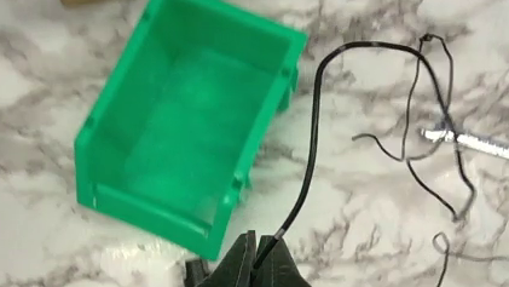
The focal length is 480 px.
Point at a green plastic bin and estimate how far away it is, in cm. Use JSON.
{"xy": [173, 132], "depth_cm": 40.9}
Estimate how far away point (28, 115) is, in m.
0.411
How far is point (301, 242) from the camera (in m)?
0.400
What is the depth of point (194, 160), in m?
0.405
